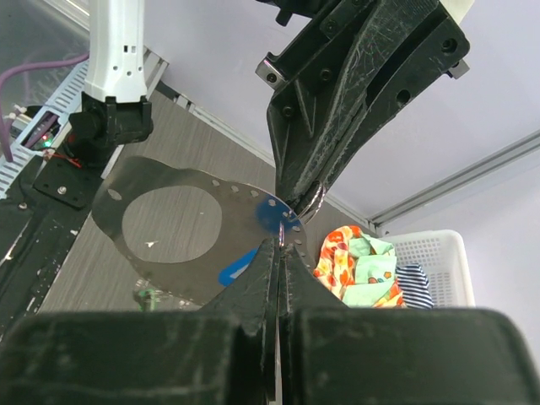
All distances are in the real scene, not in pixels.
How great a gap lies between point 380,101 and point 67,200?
1.611 feet

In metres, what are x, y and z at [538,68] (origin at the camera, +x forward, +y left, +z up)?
(0.695, -0.533, 0.265)

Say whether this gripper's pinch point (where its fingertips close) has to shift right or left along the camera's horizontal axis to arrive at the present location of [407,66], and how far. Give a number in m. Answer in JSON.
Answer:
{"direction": "right", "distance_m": 0.064}

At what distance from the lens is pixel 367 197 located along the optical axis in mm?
1044

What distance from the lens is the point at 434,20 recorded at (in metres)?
0.173

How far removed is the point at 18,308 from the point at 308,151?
0.442 m

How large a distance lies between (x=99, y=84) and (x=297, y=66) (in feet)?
1.128

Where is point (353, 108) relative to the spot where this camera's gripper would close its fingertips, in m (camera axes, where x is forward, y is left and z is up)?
(0.023, -0.036, 0.065)

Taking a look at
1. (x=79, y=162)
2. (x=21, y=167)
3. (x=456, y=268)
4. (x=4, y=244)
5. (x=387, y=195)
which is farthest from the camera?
(x=387, y=195)

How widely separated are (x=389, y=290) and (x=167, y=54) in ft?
2.282

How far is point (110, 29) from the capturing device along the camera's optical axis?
433mm

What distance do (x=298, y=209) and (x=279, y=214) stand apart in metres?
0.012

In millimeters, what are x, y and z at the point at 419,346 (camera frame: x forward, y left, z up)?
(32, -13, -13)

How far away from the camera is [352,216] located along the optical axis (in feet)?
3.381

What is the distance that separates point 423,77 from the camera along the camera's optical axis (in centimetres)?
18.0

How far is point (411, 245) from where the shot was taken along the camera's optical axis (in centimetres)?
85.2

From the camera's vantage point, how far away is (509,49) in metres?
0.675

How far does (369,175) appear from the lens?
97.6cm

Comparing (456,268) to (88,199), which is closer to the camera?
(88,199)

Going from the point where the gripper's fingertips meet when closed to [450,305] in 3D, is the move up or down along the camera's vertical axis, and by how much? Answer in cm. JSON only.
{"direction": "down", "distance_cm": 20.3}

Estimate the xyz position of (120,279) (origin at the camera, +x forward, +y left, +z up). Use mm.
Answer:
(531, 214, -111)

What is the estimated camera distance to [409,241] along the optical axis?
33.48 inches

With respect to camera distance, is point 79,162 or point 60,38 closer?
point 79,162

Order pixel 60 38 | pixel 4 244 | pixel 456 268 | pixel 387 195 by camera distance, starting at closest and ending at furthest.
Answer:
pixel 4 244 < pixel 60 38 < pixel 456 268 < pixel 387 195

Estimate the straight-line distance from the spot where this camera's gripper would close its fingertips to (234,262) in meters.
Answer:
0.030

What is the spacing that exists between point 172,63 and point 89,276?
1.621 ft

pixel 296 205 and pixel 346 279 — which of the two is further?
pixel 346 279
